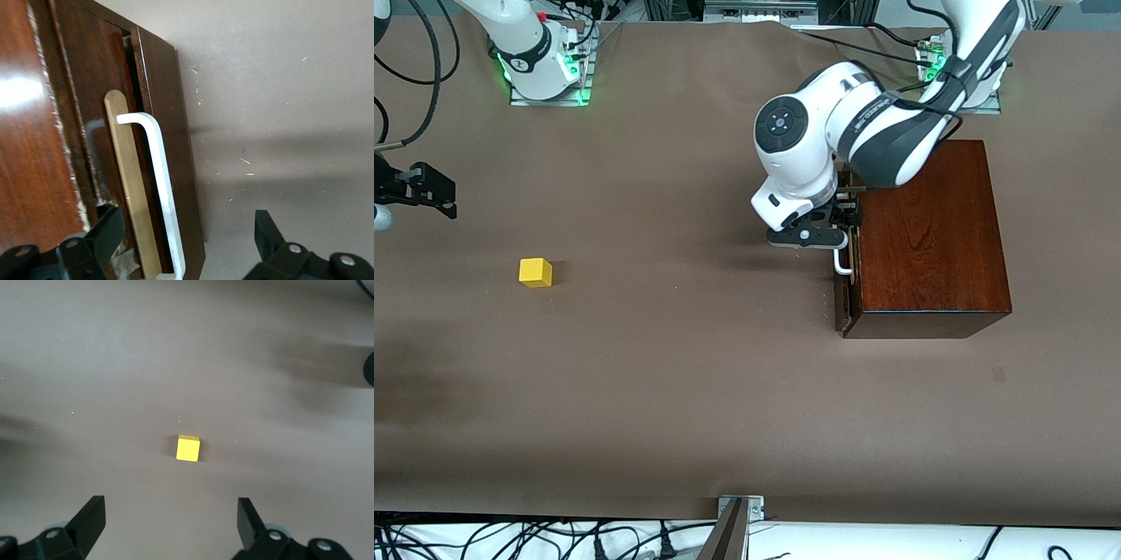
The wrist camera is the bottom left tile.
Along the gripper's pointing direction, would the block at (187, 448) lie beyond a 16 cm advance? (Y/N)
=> Y
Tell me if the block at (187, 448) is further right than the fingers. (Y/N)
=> Y
